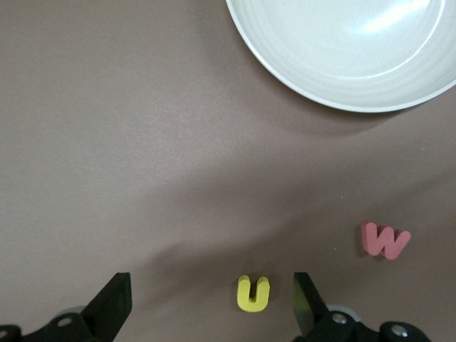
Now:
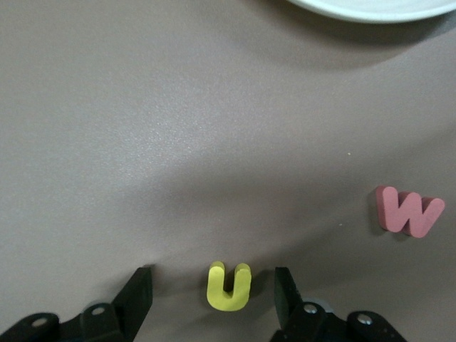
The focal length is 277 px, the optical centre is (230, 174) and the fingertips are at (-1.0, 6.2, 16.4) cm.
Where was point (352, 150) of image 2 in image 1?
[344, 195]
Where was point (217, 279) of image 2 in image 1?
[245, 289]
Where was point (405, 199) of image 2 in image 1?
[382, 231]
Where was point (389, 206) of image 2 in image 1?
[370, 236]
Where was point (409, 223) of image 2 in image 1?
[384, 249]
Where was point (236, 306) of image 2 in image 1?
[258, 308]
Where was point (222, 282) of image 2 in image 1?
[248, 291]
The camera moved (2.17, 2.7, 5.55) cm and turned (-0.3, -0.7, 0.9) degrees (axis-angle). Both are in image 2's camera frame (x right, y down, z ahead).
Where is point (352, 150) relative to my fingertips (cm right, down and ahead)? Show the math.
In image 1: (344, 195)
Lens distortion: small
Corrected for the turn = (344, 195) rotated by (0.3, 0.7, -0.9) degrees = (348, 192)
Parallax in y = 192 - 150 = 42 px
Pixels from centre = 192 - 174 = 18 px
Depth = (focal length · move down - pixels from centre · move ahead) / parallax = (277 · 2.7 - 18 · 5.55) / 42 = (747.9 - 99.9) / 42 = 648 / 42 = 15.4 cm
Right of the camera = (x - centre x) · depth / focal length = (352 - 230) · 15.4 / 277 = 6.8 cm
Down from the camera = (y - centre y) · depth / focal length = (150 - 174) · 15.4 / 277 = -1.3 cm
Offset = (right, down, depth) - fingertips = (6.8, -1.3, 15.4) - (-1.0, 6.2, 16.4) = (7.8, -7.5, -1.0) cm
Between the fingers? no
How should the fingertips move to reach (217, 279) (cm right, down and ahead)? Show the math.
In image 1: (245, 289)
Lens distortion: small
Corrected for the turn = (245, 289) rotated by (0.3, 0.7, -0.9) degrees = (250, 287)
Parallax in x = 250 - 217 = 33 px
Pixels from centre = 250 - 230 = 20 px
Depth = (focal length · move right - pixels from centre · move ahead) / parallax = (277 · 2.17 - 20 · 5.55) / 33 = (601.09 - 111) / 33 = 490.09 / 33 = 14.9 cm
Right of the camera = (x - centre x) · depth / focal length = (217 - 230) · 14.9 / 277 = -0.7 cm
Down from the camera = (y - centre y) · depth / focal length = (279 - 174) · 14.9 / 277 = 5.6 cm
Offset = (right, down, depth) - fingertips = (-0.7, 5.6, 14.9) - (-1.0, 6.2, 16.4) = (0.3, -0.6, -1.5) cm
Between the fingers? yes
